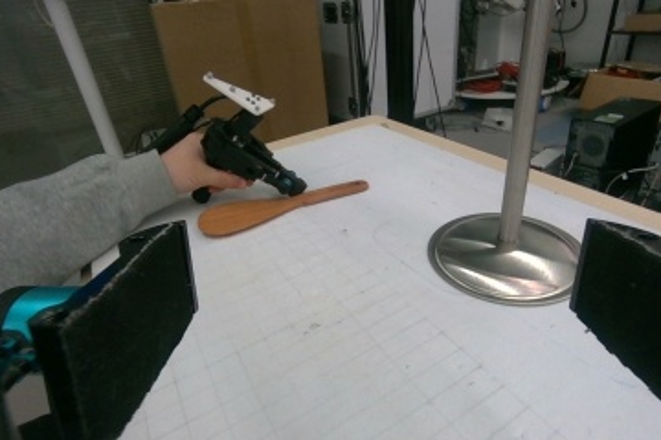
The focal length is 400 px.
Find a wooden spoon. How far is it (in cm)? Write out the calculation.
Pixel: (230, 217)
Edge pixels: (199, 225), (367, 188)
Size in pixels = √((367 − 199)² + (225 − 188)²) = 172 px
Actual size ≈ 21.9 cm
Distance = focal length × actual size / size in pixels = 400 × 21.9 / 172 = 50.9 cm
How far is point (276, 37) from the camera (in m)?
2.031
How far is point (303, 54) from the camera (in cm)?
213.5
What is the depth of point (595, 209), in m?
0.441
